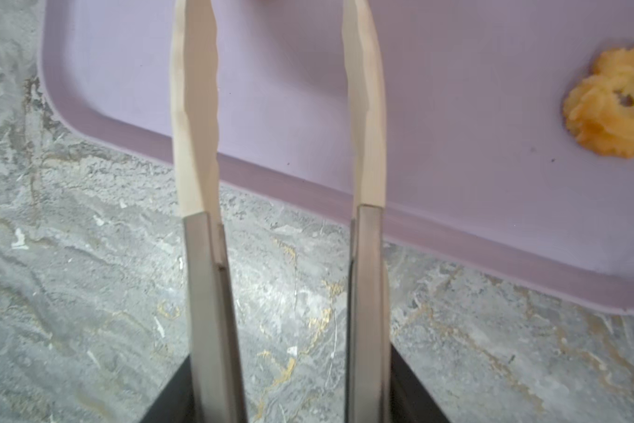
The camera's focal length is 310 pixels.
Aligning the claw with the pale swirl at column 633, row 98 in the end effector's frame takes 5 inches to the right and 2 inches up.
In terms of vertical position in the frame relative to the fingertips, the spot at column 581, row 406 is further down.
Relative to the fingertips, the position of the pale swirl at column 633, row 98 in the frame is higher.
